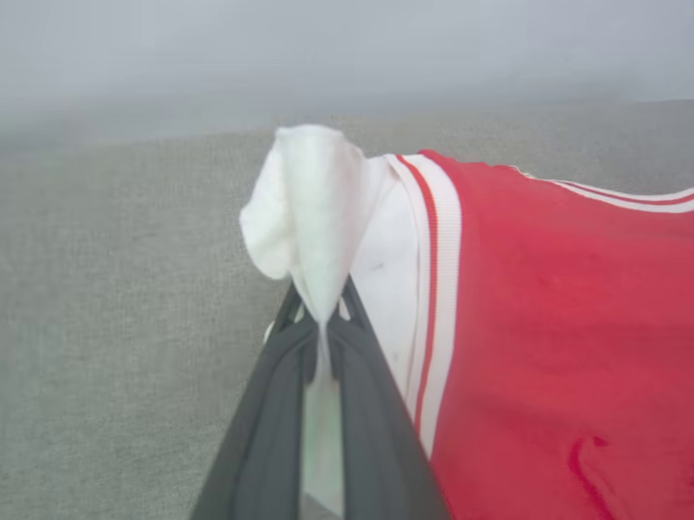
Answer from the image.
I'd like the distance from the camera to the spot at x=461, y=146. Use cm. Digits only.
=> 33.1
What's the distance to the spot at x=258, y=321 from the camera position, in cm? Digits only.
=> 23.1
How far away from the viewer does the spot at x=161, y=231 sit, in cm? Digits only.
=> 25.0
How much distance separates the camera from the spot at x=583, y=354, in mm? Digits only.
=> 218
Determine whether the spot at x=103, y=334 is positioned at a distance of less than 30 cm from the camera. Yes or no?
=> yes
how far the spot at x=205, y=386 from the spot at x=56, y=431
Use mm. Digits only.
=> 85
